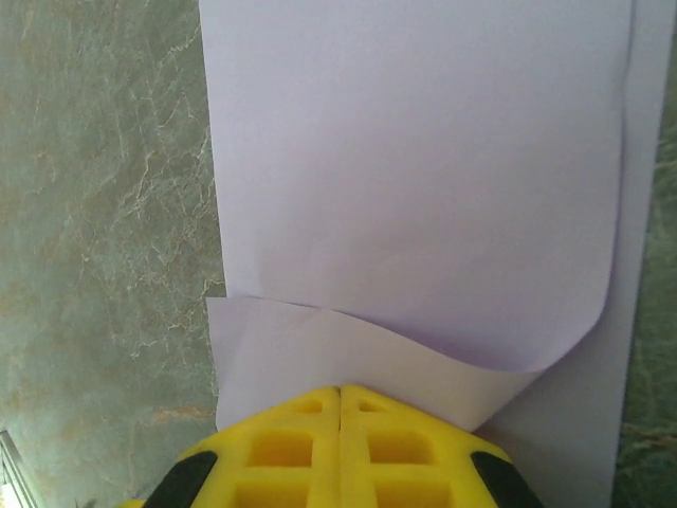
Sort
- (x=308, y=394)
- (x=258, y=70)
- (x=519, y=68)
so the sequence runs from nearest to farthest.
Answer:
(x=519, y=68) < (x=308, y=394) < (x=258, y=70)

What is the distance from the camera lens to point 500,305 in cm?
6.9

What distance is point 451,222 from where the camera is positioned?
0.242 feet

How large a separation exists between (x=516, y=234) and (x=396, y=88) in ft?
0.12

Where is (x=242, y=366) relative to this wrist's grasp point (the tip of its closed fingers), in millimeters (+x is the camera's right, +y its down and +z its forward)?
(-30, 0, 30)

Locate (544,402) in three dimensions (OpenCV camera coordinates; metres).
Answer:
(0.032, 0.024, 0.065)

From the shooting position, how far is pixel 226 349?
12.9 centimetres

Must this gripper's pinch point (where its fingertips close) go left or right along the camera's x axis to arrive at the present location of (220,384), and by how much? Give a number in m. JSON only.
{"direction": "left", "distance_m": 0.040}

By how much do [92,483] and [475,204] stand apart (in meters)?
0.31

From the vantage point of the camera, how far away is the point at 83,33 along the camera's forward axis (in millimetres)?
195

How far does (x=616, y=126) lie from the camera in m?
0.06

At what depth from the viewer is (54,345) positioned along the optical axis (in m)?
0.30

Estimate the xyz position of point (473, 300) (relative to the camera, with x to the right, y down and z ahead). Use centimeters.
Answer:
(2.3, 0.9, 7.3)

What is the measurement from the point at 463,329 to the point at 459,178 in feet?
0.09

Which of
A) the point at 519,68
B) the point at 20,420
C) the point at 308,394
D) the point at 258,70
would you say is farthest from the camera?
the point at 20,420

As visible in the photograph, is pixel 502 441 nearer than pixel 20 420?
Yes

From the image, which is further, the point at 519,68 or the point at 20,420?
the point at 20,420

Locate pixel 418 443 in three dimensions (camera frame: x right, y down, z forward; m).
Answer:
(0.013, 0.034, 0.071)

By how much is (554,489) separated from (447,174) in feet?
0.18

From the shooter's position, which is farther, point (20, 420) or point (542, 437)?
point (20, 420)

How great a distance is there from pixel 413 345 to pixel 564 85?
51 mm

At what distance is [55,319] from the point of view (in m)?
0.29

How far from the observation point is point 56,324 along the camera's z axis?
28.9 centimetres

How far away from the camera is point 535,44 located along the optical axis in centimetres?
6.1

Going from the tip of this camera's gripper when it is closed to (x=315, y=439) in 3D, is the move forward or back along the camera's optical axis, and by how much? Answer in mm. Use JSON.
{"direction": "back", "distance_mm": 24}

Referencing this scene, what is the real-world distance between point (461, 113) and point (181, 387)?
142 millimetres

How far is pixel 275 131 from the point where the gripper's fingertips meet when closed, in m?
0.07
